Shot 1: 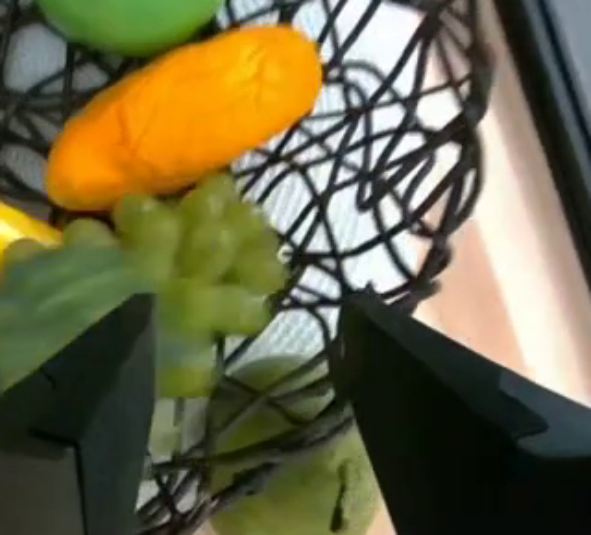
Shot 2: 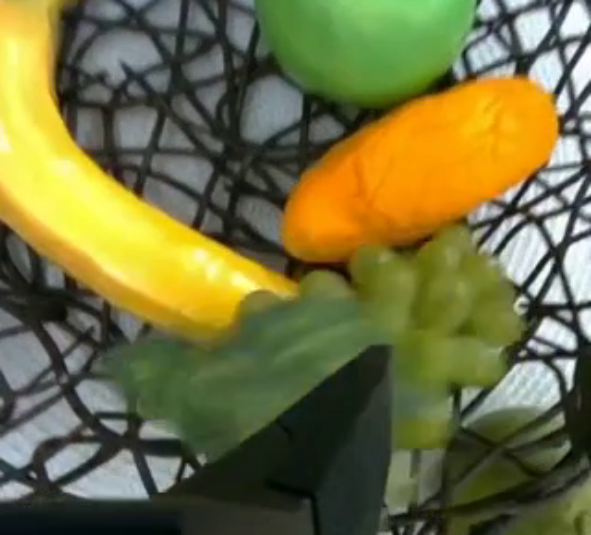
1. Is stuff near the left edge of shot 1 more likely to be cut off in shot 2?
No
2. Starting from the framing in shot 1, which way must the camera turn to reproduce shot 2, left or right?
Left
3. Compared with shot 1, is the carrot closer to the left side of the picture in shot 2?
No
